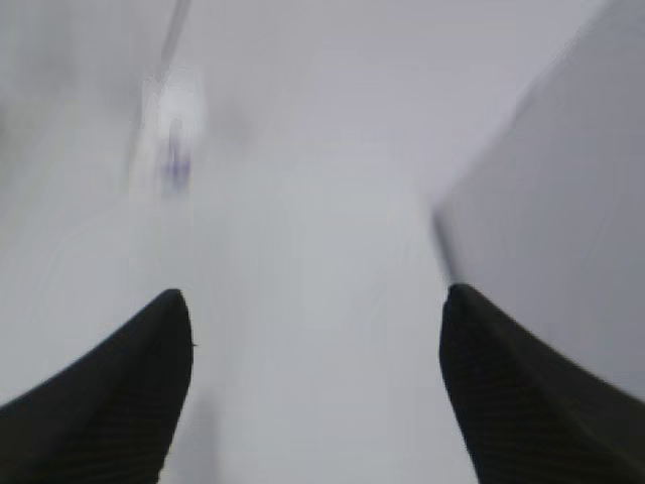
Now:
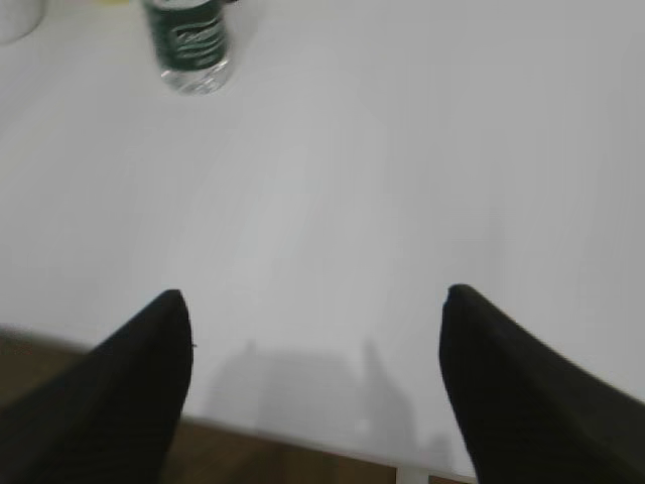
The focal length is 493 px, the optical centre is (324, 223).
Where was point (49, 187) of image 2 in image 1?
out of view
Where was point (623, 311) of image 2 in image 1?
out of view
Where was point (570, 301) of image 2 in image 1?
out of view
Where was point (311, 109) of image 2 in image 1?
[122, 250]
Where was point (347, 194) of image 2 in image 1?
hidden
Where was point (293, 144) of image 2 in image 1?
[89, 301]
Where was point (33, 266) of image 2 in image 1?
out of view
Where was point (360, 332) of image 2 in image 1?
out of view
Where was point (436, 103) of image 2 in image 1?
[272, 257]
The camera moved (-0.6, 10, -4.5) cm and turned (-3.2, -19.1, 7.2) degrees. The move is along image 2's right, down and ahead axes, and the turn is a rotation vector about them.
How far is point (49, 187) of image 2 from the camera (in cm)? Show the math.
In image 1: out of view, so can't triangulate
Depth by eye ≈ 34.5 cm
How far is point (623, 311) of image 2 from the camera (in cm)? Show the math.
In image 1: out of view, so can't triangulate
Depth by eye ≈ 31.4 cm
